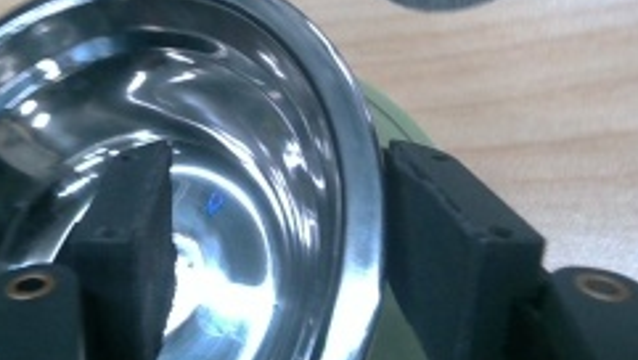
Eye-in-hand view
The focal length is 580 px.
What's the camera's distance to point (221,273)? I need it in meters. 0.137 meters
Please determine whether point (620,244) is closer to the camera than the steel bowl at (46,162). yes
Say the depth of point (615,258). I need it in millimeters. 130 millimeters
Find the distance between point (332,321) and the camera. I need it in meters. 0.079 meters
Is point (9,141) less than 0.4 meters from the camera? yes
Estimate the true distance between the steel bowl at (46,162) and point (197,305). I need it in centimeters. 6.9 centimeters
